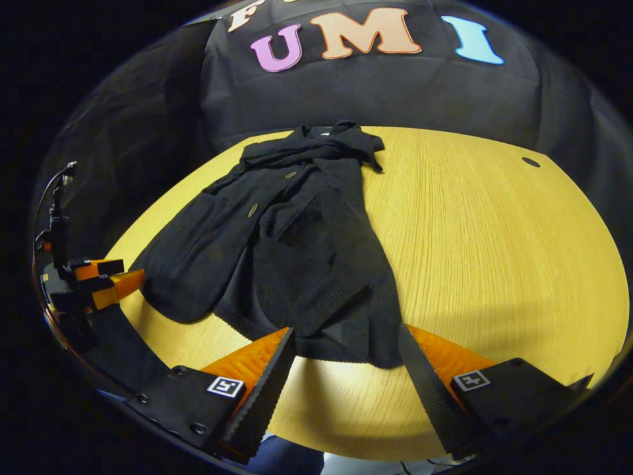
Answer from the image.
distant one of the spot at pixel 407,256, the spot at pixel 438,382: the spot at pixel 407,256
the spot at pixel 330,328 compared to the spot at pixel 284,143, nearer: the spot at pixel 330,328
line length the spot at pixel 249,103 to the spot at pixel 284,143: 76.1 cm
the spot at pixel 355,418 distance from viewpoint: 10.2 cm
